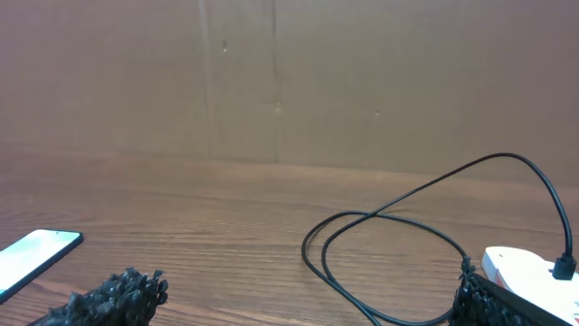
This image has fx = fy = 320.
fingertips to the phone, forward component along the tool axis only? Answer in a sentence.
In the pointing direction, the distance still to close between the jaws and the phone is 242 mm.
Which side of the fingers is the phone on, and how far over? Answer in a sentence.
The TCP must translate sideways to align with the phone, by 331 mm to the left.
